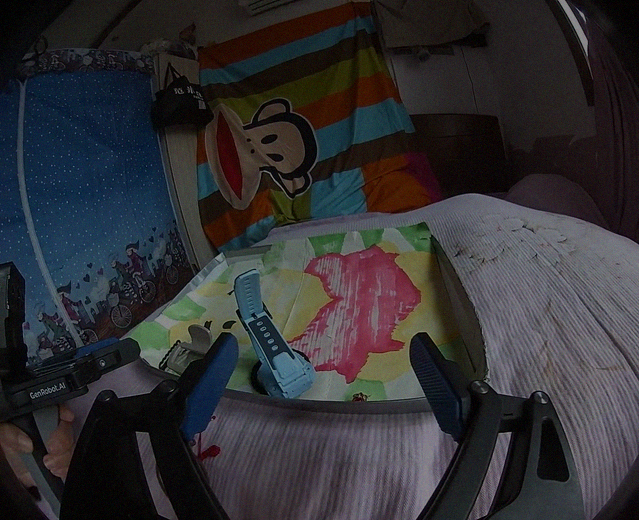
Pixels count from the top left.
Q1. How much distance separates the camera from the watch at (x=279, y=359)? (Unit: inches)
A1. Approximately 7 inches.

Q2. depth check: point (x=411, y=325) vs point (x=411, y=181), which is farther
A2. It would be point (x=411, y=181).

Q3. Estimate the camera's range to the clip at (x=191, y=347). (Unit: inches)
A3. About 8 inches from the camera.

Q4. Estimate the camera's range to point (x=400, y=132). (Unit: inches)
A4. Looks like 47 inches.

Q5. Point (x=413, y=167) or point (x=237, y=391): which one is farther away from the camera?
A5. Point (x=413, y=167), by depth.

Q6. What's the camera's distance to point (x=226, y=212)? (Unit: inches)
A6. I'd estimate 50 inches.

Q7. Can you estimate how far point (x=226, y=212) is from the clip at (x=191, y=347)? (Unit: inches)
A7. The distance is about 47 inches.

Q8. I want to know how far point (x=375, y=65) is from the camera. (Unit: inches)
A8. It's 43 inches away.

